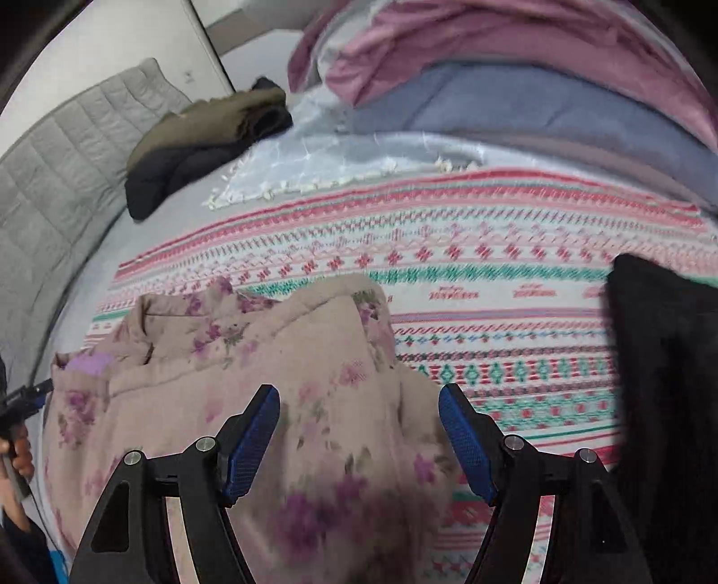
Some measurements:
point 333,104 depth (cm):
57.8
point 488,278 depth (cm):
20.4
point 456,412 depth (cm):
9.3
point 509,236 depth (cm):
22.0
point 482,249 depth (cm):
22.1
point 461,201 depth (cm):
25.6
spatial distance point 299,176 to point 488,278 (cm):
31.3
